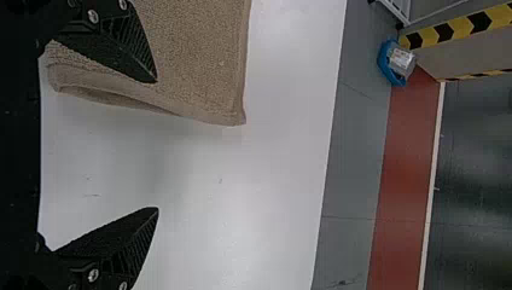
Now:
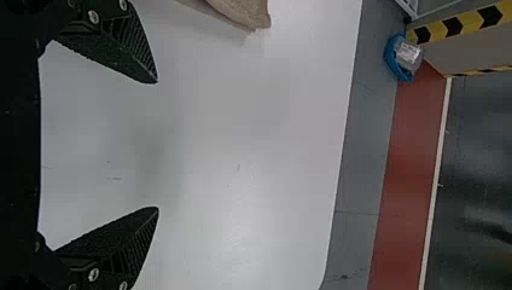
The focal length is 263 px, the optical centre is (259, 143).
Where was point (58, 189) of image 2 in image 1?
hidden
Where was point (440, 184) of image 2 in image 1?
[436, 187]
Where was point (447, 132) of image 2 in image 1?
[442, 136]
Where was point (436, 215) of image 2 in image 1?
[433, 219]
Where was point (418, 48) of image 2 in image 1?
[411, 54]
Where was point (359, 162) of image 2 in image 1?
[354, 167]
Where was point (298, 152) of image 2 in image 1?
[283, 163]
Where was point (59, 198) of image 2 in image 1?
hidden
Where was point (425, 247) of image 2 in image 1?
[423, 251]
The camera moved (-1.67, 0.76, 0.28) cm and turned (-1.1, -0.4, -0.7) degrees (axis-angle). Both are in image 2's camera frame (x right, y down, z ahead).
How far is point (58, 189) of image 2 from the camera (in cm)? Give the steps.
Same point in image 1: hidden, so can't triangulate
Depth ≈ 18.5 cm
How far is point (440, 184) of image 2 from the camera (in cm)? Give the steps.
Same point in image 1: (436, 187)
Lens distortion: small
Without the rotation = (436, 187) rotated by (1.1, 0.4, 0.7) degrees = (438, 184)
Disparity in x = 438 − 440 = -2 px, too small to triangulate
Depth ≈ 245.0 cm
